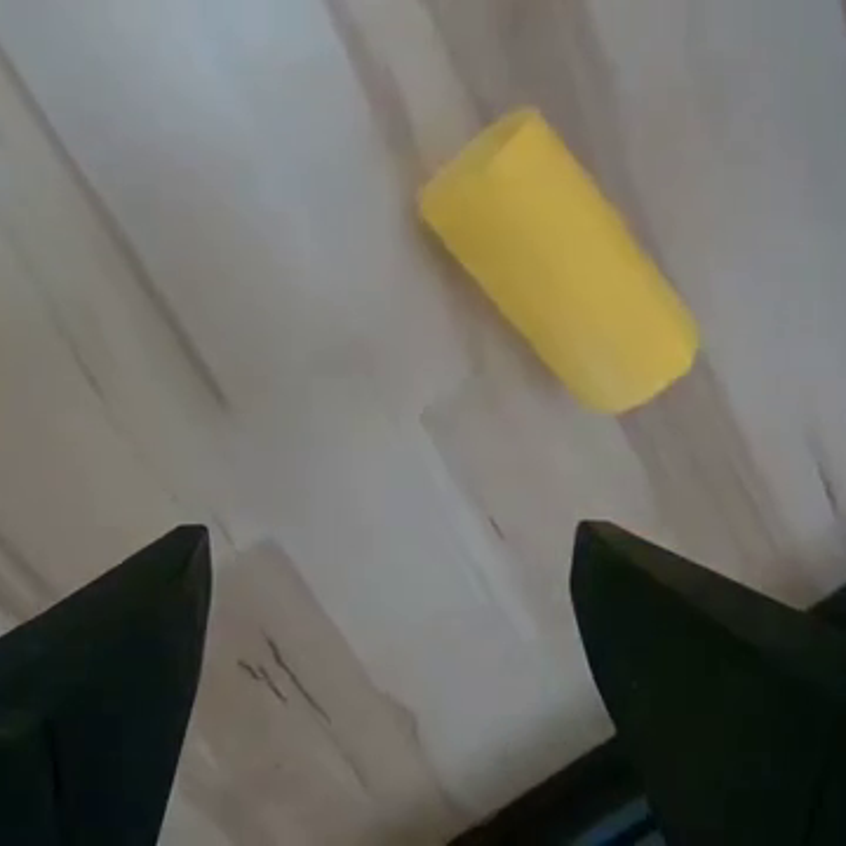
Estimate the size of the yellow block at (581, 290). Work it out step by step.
Actual size ≈ 6.9 cm
Edges: (463, 145), (664, 391)
Apparent size = √((664 − 463)² + (391 − 145)²) = 318 px
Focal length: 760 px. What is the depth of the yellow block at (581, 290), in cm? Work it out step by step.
Depth = focal length × actual size / apparent size = 760 × 6.9 / 318 = 16.5 cm
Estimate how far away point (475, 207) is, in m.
0.16
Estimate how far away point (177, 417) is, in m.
0.17
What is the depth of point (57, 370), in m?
0.16
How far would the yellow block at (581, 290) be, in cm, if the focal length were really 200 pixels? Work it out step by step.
Depth = focal length × actual size / apparent size = 200 × 6.9 / 318 = 4.3 cm
